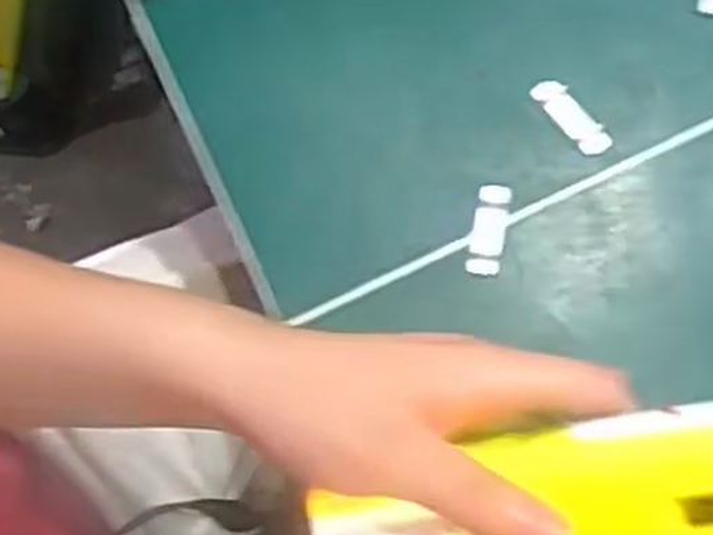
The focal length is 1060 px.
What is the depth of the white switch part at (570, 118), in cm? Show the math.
Opposite edges: (539, 82), (605, 152)
Actual span ~ 4.0 cm
Span in the image = sqrt((605 - 539)**2 + (152 - 82)**2) = 96 px
Depth = focal length * actual span / span in the image = 1060 * 4.0 / 96 = 44.2 cm
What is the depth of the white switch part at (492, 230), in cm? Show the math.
Opposite edges: (498, 185), (479, 276)
Actual span ~ 3.7 cm
Span in the image = sqrt((498 - 479)**2 + (276 - 185)**2) = 93 px
Depth = focal length * actual span / span in the image = 1060 * 3.7 / 93 = 42.2 cm
